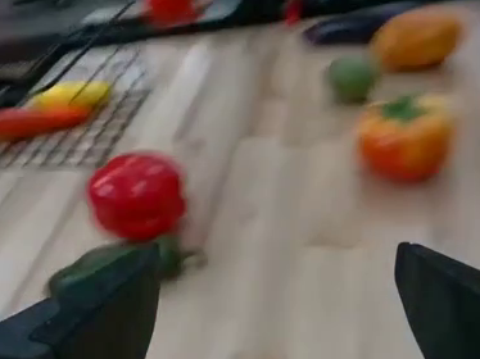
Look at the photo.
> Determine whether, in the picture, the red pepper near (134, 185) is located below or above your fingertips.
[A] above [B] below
A
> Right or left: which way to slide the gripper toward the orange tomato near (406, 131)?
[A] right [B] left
A
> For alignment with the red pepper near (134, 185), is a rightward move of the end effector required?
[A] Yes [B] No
B
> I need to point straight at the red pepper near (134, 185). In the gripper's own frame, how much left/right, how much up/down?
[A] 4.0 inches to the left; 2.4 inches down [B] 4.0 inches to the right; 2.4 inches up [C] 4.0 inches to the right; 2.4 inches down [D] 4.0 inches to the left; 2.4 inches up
A
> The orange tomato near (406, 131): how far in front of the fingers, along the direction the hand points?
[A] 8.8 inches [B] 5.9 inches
A
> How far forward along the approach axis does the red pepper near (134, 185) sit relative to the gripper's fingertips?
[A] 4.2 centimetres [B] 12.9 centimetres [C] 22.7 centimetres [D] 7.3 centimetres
C
